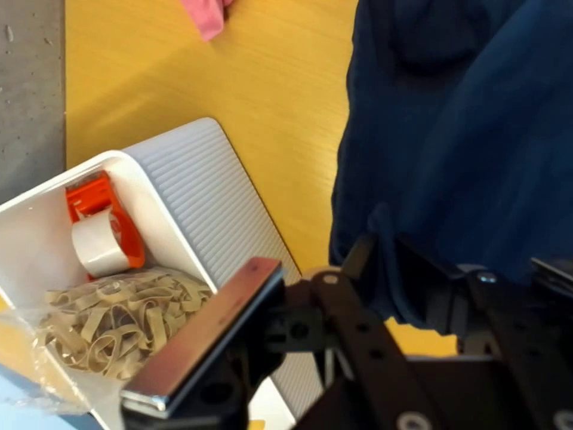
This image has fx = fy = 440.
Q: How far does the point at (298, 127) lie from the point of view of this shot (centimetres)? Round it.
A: 50
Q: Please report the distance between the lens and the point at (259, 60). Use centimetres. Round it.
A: 48
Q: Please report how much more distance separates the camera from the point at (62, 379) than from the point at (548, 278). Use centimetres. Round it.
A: 40
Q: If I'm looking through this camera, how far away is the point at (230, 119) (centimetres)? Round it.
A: 53
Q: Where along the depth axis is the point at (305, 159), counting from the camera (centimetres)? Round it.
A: 51
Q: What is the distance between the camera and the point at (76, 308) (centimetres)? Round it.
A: 52
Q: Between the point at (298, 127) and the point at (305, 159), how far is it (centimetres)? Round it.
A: 4
